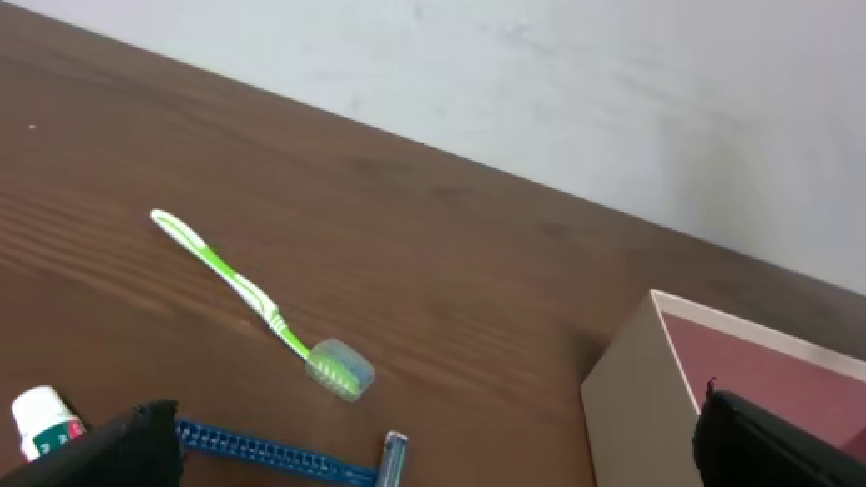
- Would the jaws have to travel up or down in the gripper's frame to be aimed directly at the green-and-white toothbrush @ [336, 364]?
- You'd move down.
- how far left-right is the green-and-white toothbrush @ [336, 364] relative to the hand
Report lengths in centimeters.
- My estimate is 5.0 cm to the left.
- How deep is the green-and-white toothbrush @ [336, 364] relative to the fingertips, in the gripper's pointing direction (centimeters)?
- Roughly 16.4 cm.
